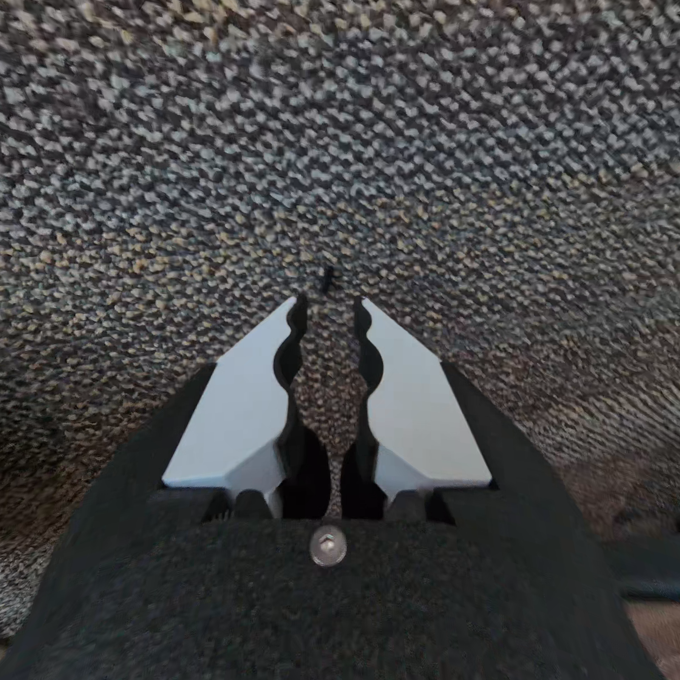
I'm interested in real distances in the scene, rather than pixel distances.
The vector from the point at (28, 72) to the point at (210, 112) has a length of 7 centimeters.
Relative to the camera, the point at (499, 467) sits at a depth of 7 centimeters.
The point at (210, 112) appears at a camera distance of 13 centimeters.
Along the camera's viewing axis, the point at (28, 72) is 11 centimeters out.
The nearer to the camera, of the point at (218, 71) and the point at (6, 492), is the point at (218, 71).
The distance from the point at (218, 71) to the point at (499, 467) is 17 centimeters.
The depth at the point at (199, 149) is 13 centimeters.
